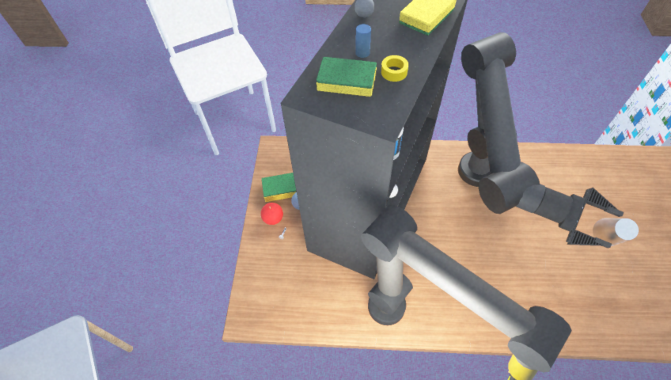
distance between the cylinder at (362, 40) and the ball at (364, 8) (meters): 0.11
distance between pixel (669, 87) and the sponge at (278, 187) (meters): 1.62
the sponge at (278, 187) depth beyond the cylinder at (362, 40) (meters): 0.55
